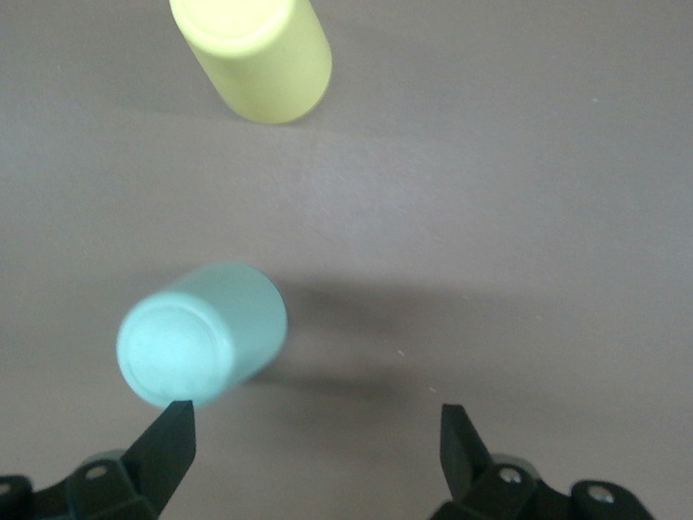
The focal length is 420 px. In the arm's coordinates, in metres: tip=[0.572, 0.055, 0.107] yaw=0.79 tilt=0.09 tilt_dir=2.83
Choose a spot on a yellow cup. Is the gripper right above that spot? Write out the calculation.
Yellow cup: pixel (263, 53)
Going straight down, the gripper lands at: (337, 346)
Offset right in the image ~ -0.028 m
Offset up in the image ~ 0.154 m
Image right, in the arm's axes = (cos(yaw), sin(yaw)) = (cos(0.79), sin(0.79)) = (0.704, 0.710)
Image up, in the arm's axes = (-sin(yaw), cos(yaw)) = (-0.710, 0.704)
Move = offset right * image right + offset up * image up = -0.028 * (0.704, 0.710) + 0.154 * (-0.710, 0.704) = (-0.129, 0.089) m
Goal = tip + move = (0.572, 0.055) + (-0.129, 0.089) = (0.443, 0.144) m
Length of the move = sqrt((-0.129)**2 + 0.089**2) = 0.157 m
Lined up (within 0.02 m)? 0.157 >= 0.02, so no
